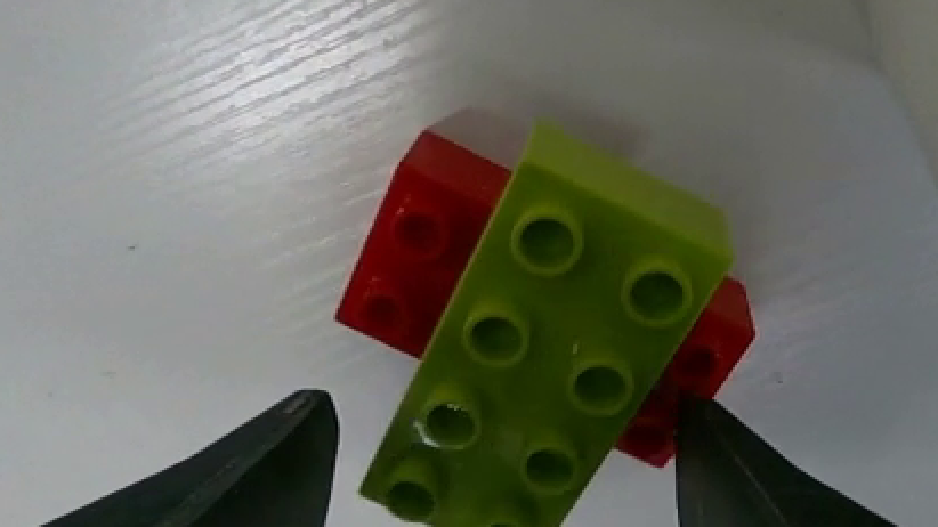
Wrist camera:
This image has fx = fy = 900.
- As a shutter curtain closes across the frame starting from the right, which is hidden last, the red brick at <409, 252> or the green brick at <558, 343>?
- the red brick
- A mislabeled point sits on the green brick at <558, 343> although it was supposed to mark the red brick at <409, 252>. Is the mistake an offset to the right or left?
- right
